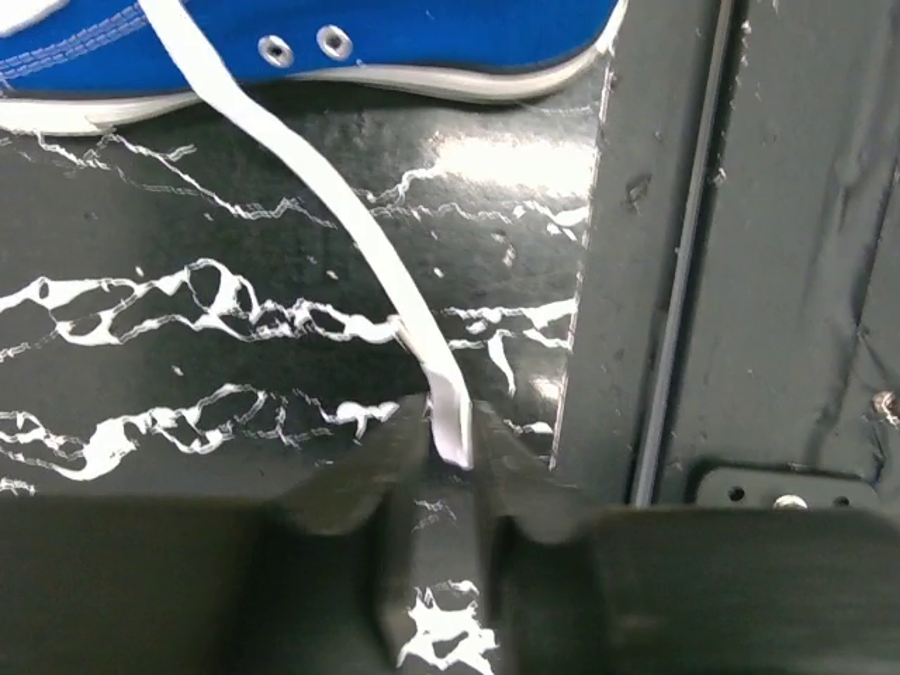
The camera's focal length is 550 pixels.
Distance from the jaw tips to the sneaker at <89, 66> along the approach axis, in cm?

8.0 cm

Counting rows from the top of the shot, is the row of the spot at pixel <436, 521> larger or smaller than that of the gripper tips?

larger

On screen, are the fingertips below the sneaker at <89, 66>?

yes

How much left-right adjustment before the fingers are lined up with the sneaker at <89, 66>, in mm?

104 mm to the left

